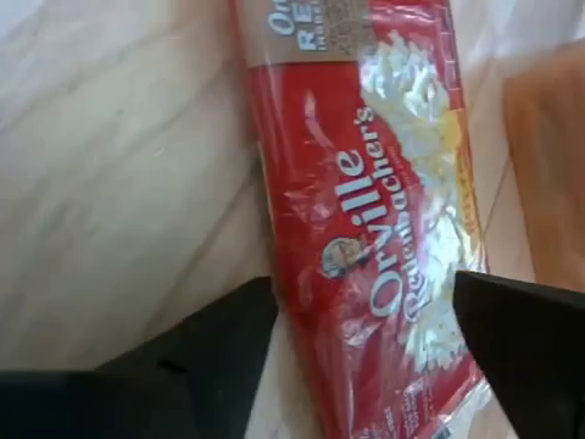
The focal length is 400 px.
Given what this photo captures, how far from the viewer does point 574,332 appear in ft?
0.197

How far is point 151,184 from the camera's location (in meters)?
0.090

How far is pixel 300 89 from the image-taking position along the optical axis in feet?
0.362

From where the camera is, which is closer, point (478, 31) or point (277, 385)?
point (277, 385)

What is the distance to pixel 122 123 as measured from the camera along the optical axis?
0.284ft

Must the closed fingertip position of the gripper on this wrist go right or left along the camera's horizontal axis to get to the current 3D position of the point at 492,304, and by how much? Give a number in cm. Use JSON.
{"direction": "right", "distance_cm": 2.4}

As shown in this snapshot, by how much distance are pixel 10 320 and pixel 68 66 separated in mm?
49

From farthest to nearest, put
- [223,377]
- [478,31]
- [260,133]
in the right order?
[478,31], [260,133], [223,377]

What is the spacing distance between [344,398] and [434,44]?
128mm

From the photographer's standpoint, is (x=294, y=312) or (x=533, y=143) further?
(x=533, y=143)

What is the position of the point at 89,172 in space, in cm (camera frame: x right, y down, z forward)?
(-4.1, -0.9, 8.3)

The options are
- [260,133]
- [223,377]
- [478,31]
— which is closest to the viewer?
[223,377]

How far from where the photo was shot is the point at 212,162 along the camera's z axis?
10.0cm

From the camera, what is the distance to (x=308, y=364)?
0.381ft

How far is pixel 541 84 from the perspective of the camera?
201 millimetres

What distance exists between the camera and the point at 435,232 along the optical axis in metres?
0.133

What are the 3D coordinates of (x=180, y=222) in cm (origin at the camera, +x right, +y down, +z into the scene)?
(-2.6, 0.1, 9.5)

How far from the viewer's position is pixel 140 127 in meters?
0.089

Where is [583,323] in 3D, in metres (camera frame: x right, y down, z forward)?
(0.047, 0.017, 0.060)

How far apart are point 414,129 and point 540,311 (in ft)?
0.269

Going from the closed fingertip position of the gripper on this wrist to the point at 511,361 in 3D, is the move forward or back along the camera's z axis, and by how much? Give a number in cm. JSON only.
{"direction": "back", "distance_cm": 3.6}

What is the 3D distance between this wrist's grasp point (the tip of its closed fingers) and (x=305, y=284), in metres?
0.016

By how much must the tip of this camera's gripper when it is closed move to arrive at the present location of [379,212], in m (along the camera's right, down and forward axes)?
(0.009, -0.022, 0.016)

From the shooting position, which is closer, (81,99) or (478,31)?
(81,99)

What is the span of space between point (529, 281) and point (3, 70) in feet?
0.841

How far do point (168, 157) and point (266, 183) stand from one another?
27 mm

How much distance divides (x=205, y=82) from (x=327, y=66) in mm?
37
